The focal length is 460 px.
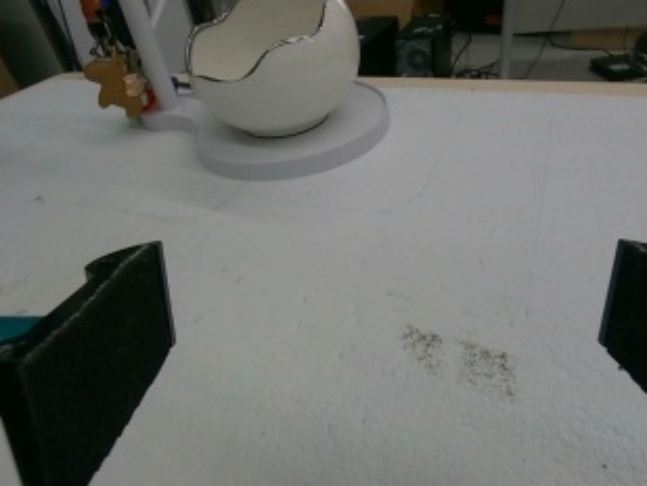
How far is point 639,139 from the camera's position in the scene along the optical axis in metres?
0.30

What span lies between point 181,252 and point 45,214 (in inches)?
5.55

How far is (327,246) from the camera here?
0.27 metres

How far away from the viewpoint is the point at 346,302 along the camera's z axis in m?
0.23

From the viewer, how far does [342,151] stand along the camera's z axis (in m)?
0.34

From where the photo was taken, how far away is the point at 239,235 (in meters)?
0.29

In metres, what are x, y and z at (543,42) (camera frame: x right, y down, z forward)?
(1.076, -0.979, 2.177)

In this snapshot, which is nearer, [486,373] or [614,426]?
[614,426]

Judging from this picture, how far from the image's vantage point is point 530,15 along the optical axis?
1615 millimetres

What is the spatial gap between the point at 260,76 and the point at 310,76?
1.36 inches

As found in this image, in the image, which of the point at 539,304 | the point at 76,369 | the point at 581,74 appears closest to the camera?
the point at 76,369

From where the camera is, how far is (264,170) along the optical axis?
33.4 cm

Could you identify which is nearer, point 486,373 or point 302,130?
point 486,373

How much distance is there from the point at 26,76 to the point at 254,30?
1905 millimetres

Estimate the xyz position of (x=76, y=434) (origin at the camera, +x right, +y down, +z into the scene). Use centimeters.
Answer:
(-3.5, 2.7, 6.5)

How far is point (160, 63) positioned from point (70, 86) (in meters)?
0.25

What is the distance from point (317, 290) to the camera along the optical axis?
0.785 ft

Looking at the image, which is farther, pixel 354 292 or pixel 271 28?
pixel 271 28

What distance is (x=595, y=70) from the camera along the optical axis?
193.0cm

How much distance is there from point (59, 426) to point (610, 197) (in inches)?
11.41

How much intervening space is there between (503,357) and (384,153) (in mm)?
193

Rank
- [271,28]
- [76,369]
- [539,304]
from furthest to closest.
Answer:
[271,28]
[539,304]
[76,369]

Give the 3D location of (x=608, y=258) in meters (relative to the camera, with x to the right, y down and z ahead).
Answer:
(0.144, 0.008, 0.225)
